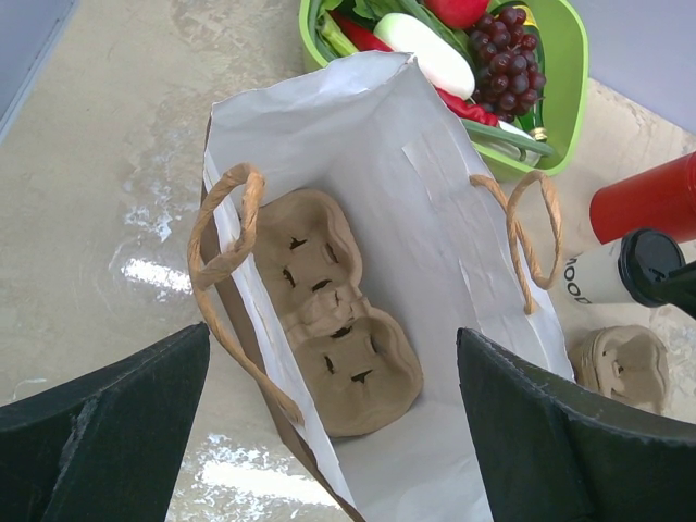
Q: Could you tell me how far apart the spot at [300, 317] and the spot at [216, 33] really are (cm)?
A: 34.3 centimetres.
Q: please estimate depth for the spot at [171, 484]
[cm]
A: 11.7 centimetres.
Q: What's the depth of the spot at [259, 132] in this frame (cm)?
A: 21.9 centimetres.
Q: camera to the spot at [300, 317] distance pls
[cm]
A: 34.5 centimetres.
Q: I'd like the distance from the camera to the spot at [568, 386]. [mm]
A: 91 millimetres.
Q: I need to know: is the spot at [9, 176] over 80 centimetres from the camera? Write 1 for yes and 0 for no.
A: 0
